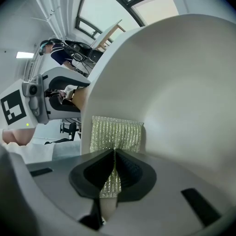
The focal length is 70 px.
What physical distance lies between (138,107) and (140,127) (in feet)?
0.128

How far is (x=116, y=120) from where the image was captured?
0.125 metres

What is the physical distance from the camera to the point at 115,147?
4.70 inches

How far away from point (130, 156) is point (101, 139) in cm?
5.9

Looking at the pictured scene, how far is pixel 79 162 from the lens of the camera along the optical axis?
0.064 metres

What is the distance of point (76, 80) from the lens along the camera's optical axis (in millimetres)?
118

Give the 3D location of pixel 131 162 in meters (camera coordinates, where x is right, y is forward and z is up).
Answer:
(0.016, 0.075, -0.052)

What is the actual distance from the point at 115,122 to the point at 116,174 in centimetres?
9.4

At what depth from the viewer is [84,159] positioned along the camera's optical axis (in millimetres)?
70

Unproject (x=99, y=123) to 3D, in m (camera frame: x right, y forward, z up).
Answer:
(-0.032, 0.121, -0.010)

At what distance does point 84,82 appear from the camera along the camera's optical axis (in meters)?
0.125

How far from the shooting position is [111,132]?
12.3 cm

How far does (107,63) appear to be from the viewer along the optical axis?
106mm

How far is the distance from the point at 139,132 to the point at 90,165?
0.097 meters

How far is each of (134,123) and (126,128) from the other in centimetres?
1.8

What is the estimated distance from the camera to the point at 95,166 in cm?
6.9

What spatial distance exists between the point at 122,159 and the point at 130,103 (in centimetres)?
10.1

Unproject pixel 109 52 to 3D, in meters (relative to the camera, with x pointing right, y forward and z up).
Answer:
(-0.056, 0.350, 0.425)
